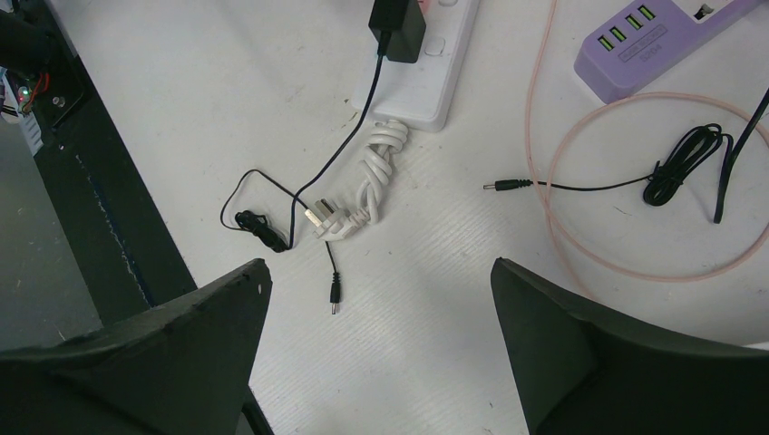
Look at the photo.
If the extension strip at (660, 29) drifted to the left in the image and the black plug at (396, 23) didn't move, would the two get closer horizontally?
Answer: yes
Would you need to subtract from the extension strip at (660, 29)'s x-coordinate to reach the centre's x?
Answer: yes
